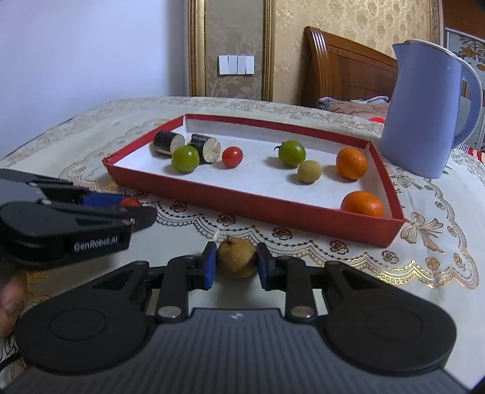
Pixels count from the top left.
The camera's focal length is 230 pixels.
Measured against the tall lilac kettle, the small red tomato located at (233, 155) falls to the left in the image.
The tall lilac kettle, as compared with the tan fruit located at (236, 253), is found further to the right in the image.
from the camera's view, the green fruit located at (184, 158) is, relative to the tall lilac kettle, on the left.
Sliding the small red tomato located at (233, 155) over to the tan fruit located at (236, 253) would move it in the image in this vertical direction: down.
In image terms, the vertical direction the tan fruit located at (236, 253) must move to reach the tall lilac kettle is up.
